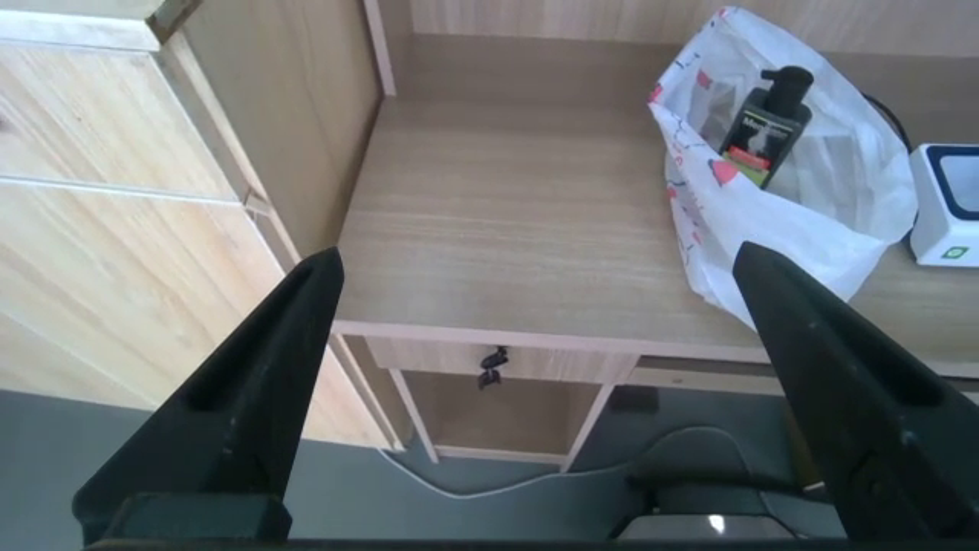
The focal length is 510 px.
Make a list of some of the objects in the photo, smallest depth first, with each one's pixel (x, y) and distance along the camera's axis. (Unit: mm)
- light wooden cabinet: [164, 166]; 379 mm
- white electronic device: [946, 230]; 469 mm
- black pump bottle: [770, 123]; 487 mm
- white plastic bag: [845, 193]; 526 mm

